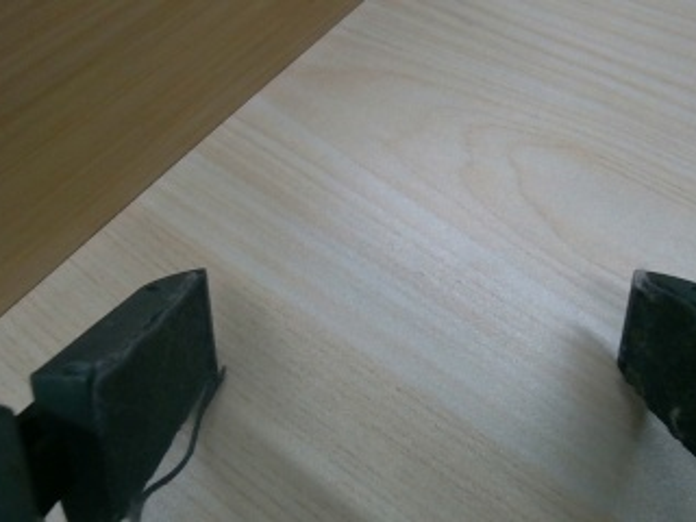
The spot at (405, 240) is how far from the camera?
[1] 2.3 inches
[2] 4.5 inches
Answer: 2
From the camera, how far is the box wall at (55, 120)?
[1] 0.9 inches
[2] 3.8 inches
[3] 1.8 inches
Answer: 2
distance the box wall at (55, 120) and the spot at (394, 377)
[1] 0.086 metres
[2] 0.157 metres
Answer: 1
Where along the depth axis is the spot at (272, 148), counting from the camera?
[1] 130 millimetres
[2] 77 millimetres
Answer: 1
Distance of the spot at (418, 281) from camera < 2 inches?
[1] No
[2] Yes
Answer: 1
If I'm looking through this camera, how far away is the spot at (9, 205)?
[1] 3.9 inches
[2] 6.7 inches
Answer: 1
